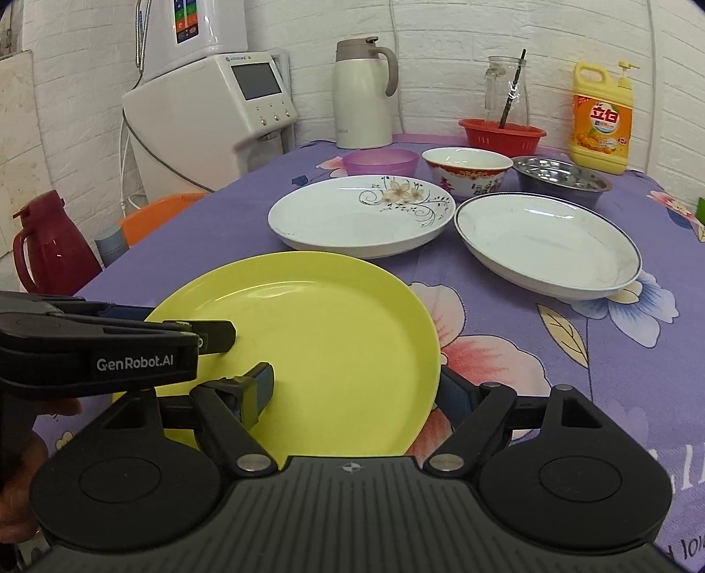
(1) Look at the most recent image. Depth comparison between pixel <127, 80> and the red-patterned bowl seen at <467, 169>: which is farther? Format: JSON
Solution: {"estimate": "pixel <127, 80>"}
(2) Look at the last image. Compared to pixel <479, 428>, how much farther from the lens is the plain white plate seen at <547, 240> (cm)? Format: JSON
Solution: {"estimate_cm": 20.6}
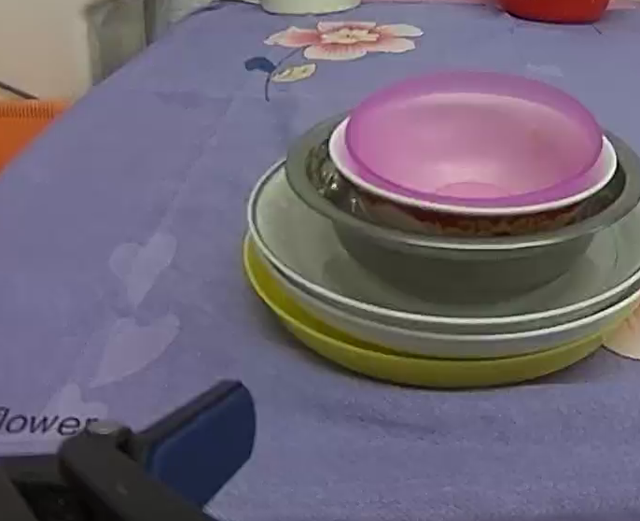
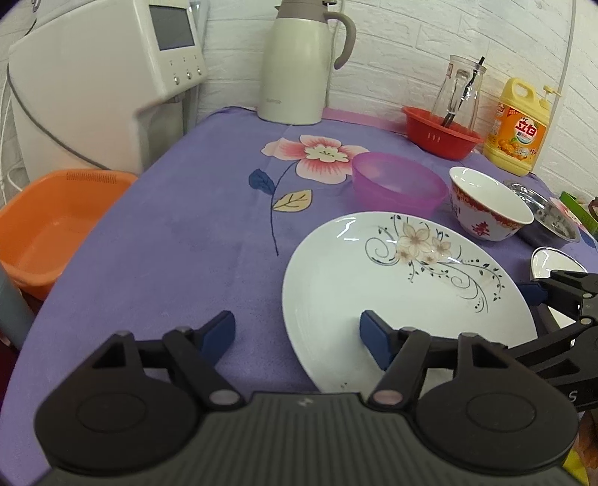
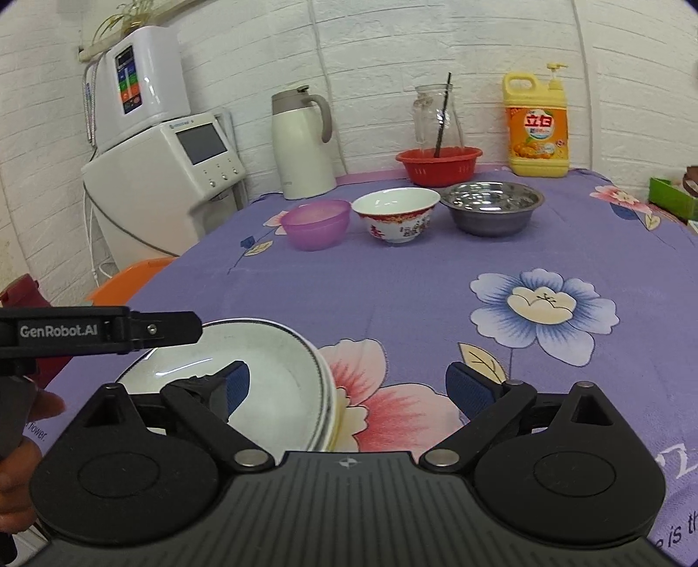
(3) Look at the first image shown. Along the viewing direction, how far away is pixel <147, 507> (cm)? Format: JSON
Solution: {"estimate_cm": 3.7}
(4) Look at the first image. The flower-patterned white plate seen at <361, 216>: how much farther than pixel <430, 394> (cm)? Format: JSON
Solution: {"estimate_cm": 22.3}
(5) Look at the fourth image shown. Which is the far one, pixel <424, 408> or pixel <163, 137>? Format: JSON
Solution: {"estimate": "pixel <163, 137>"}
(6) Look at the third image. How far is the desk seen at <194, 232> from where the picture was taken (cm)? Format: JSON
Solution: {"estimate_cm": 21.5}
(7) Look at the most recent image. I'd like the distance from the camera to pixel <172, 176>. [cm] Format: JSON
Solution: {"estimate_cm": 64.1}
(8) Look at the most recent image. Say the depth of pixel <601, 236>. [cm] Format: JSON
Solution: {"estimate_cm": 32.9}
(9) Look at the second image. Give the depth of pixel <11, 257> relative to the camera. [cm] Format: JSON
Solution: {"estimate_cm": 34.6}
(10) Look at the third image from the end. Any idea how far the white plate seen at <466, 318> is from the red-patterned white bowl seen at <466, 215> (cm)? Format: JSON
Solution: {"estimate_cm": 3.4}
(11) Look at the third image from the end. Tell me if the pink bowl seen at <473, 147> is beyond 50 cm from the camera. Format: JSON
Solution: {"estimate": false}
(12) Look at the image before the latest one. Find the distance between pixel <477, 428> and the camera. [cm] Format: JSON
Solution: {"estimate_cm": 4.2}
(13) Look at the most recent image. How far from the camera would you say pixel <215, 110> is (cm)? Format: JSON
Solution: {"estimate_cm": 76.4}
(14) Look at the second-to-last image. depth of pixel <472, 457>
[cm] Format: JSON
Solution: {"estimate_cm": 3.5}
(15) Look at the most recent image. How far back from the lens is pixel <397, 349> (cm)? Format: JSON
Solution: {"estimate_cm": 24.4}
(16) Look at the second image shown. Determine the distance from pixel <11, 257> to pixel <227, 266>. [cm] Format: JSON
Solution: {"estimate_cm": 12.4}
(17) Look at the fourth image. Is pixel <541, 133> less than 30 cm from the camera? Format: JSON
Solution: {"estimate": false}
